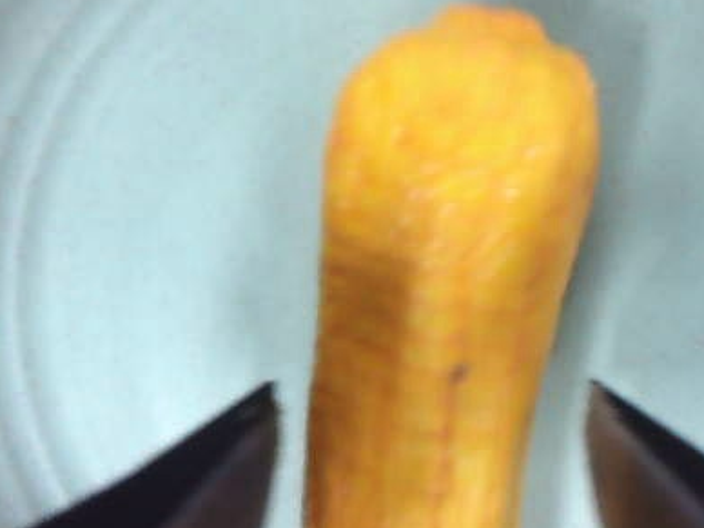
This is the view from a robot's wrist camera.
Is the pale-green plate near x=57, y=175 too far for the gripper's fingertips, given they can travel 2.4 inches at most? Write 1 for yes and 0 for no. 1
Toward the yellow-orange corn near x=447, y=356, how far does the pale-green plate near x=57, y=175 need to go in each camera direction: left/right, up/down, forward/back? right 2.8 inches; down 1.1 inches; back 1.4 inches
